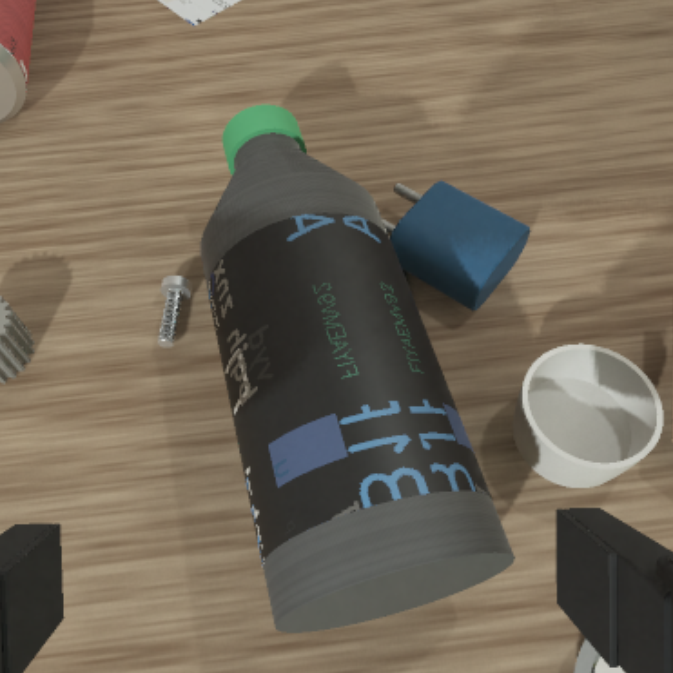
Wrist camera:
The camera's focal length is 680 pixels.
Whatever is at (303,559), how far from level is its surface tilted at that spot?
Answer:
42°
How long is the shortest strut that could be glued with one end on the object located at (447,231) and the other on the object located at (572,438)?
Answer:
1.3 inches
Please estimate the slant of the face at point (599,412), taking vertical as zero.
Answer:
90°
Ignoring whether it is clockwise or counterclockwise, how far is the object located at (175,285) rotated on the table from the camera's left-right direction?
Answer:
88°
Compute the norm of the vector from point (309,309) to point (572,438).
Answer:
4.0 inches
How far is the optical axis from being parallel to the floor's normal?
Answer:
31°
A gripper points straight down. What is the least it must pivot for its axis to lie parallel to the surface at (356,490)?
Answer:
80°
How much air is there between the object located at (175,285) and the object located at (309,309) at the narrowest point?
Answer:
0.6 inches
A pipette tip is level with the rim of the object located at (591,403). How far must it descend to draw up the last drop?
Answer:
0.7 inches
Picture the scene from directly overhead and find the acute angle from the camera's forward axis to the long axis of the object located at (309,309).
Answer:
14°
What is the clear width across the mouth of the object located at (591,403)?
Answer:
1.5 inches
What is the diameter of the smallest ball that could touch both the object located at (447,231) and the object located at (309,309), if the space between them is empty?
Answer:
0.3 inches
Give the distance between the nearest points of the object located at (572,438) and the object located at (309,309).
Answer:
0.9 inches
